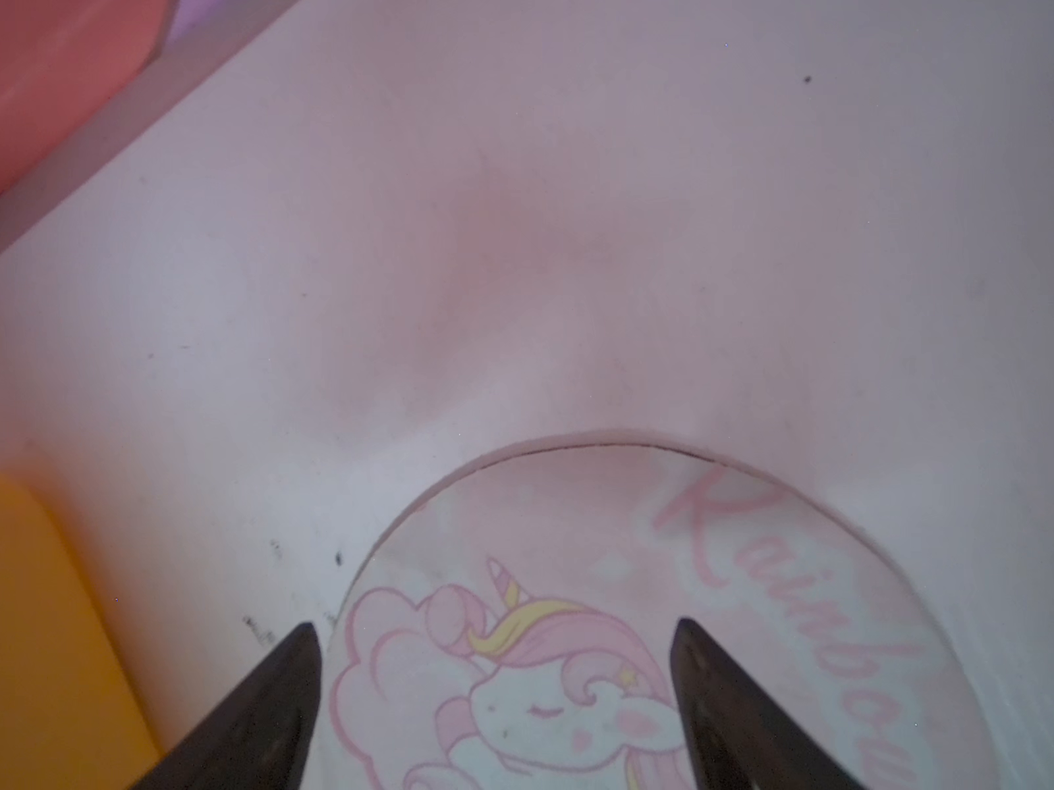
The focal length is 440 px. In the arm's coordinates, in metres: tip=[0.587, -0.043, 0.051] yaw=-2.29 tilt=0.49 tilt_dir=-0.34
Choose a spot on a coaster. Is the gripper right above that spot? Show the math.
Coaster: at (497, 673)
Spot straight below the gripper: (529, 585)
Error right in the picture ~ -0.009 m
Error up in the picture ~ -0.026 m
Picture right, in the arm's axes = (cos(yaw), sin(yaw)) = (cos(-2.29), sin(-2.29)) = (-0.659, -0.752)
Picture up, in the arm's axes = (-sin(yaw), cos(yaw)) = (0.752, -0.659)
Move = error right * picture right + error up * picture up = -0.009 * (-0.659, -0.752) + (-0.026) * (0.752, -0.659) = (-0.014, 0.024) m
New position = tip + move = (0.587, -0.043) + (-0.014, 0.024) = (0.573, -0.019) m
Length of the move = sqrt((-0.014)**2 + 0.024**2) = 0.028 m
Lined up (within 0.02 m)? 0.028 >= 0.02, so no
